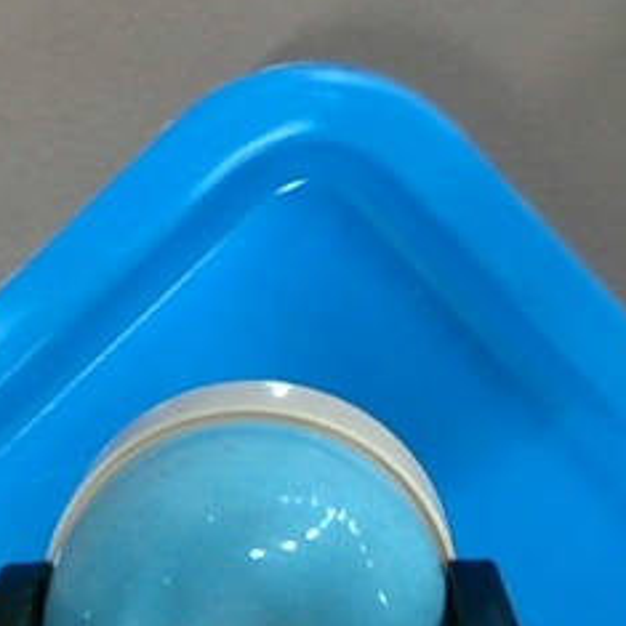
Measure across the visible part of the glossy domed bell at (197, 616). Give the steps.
Physical size ~ 5.2 cm
Edge pixels: (46, 613), (443, 621)
Apparent size = sqrt((443 - 46)**2 + (621 - 613)**2) = 397 px
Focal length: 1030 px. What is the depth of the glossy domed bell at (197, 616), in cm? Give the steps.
Depth = focal length * physical size / apparent size = 1030 * 5.2 / 397 = 13.5 cm
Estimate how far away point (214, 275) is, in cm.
22.5
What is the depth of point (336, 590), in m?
0.13
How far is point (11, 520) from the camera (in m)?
0.23
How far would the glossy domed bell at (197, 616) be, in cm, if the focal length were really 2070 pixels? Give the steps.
Depth = focal length * physical size / apparent size = 2070 * 5.2 / 397 = 27.1 cm
